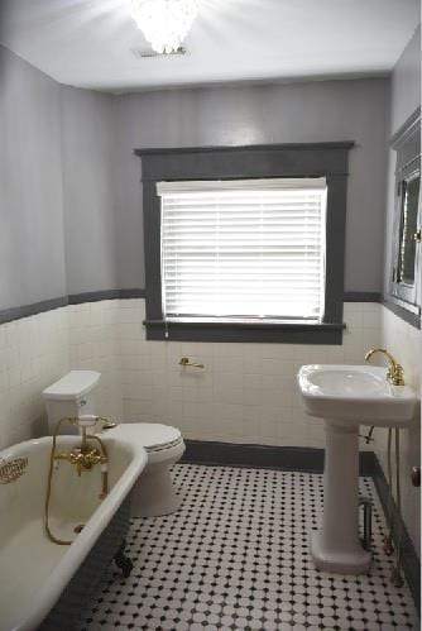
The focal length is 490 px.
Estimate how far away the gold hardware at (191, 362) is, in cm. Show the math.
Opposite edges: (179, 360), (204, 366)
True size: about 18.8 cm
Apparent size = sqrt((204 - 179)^2 + (366 - 360)^2) = 26 px
Depth = focal length * true size / apparent size = 490 * 18.8 / 26 = 354.3 cm
